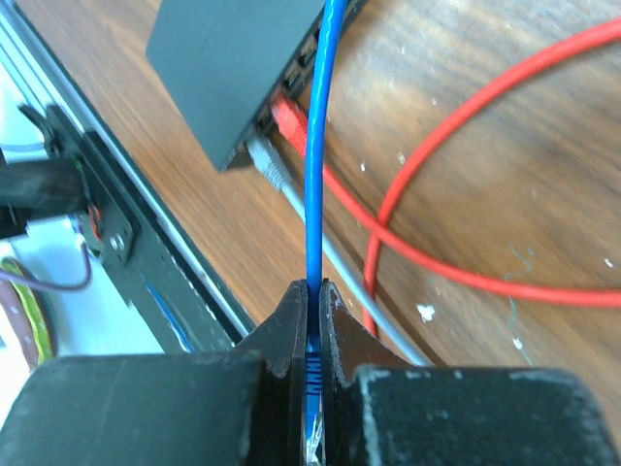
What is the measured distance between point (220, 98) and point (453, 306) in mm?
165

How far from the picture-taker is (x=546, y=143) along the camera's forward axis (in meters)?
0.141

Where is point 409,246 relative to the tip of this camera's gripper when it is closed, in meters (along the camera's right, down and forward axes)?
(0.045, -0.015, 0.032)

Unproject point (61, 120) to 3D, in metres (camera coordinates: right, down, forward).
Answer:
(-0.275, -0.127, 0.404)

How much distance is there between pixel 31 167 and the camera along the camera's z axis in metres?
0.349

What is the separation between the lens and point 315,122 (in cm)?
12.1

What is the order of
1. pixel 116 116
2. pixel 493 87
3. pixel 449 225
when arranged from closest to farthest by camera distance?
pixel 493 87, pixel 449 225, pixel 116 116

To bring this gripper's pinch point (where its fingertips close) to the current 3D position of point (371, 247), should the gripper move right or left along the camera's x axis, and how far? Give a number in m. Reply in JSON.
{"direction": "right", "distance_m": 0.029}

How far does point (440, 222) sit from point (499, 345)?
0.202 ft

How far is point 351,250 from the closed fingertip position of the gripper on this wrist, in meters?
0.067

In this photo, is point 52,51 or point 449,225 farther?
point 52,51

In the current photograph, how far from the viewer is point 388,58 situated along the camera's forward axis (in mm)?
171

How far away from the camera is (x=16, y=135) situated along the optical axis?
1.770 ft

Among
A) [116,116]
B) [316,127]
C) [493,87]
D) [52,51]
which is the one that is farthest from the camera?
[52,51]

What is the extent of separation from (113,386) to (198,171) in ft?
0.890

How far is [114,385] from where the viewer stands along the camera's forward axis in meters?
0.032

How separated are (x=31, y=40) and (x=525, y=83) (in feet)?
1.719

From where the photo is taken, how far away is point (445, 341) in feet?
0.622

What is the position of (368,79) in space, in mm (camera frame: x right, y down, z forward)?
(24, -75, 180)

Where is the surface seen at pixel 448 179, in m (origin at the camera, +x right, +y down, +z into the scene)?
(0.057, -0.026, 0.168)

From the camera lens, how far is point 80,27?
1.140ft

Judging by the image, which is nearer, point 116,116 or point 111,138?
point 116,116

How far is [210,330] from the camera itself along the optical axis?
331 millimetres

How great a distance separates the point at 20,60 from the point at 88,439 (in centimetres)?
58.9

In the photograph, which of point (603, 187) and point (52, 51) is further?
point (52, 51)

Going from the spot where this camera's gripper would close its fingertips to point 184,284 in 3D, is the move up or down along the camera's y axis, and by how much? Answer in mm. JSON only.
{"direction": "down", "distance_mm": 23}

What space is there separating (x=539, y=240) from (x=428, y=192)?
0.163ft
